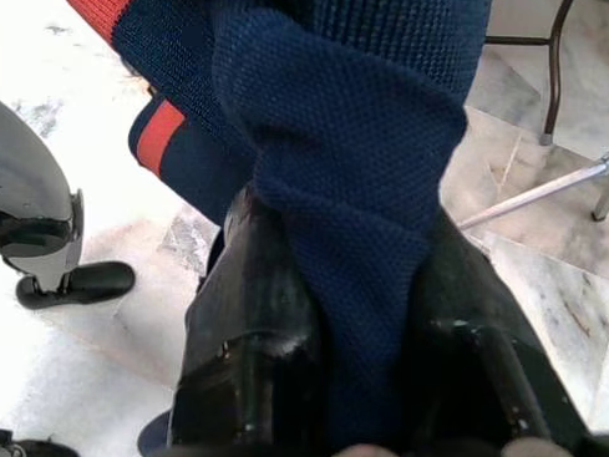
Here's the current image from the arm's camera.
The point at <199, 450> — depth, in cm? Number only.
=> 6.0
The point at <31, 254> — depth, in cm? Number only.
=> 51.4
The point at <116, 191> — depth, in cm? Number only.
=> 89.7
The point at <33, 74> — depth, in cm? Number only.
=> 94.2
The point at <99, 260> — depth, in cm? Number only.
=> 84.3
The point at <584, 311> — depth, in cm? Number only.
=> 105.4
